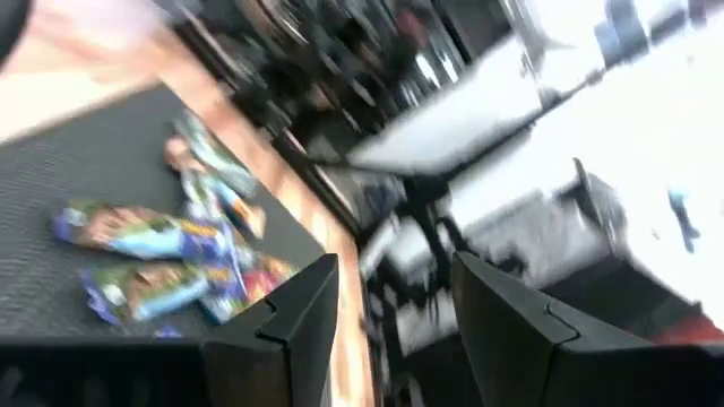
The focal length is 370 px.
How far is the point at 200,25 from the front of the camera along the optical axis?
0.699 m

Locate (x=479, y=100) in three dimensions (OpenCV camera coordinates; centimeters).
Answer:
(63.5, -59.6, 202.9)

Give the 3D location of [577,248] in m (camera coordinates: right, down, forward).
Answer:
(1.446, 0.278, 2.473)

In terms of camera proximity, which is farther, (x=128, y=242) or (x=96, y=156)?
(x=96, y=156)

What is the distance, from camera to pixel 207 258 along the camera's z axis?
12.05 inches

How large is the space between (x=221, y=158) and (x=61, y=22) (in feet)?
0.665

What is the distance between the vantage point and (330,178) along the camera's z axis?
831 mm

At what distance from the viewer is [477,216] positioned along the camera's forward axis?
3.338 m

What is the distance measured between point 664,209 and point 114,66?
2.516 meters

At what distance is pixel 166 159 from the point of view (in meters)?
0.387

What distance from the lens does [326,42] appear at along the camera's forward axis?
556 millimetres

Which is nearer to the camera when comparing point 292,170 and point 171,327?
point 171,327

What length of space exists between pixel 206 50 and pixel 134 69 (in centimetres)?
25.9

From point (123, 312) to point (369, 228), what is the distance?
62.2 centimetres

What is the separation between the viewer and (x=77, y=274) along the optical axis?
0.233 m

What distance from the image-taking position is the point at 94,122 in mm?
326

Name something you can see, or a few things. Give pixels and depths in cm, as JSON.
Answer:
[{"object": "bars", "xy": [158, 254], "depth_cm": 28.3}]

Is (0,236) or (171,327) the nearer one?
(0,236)
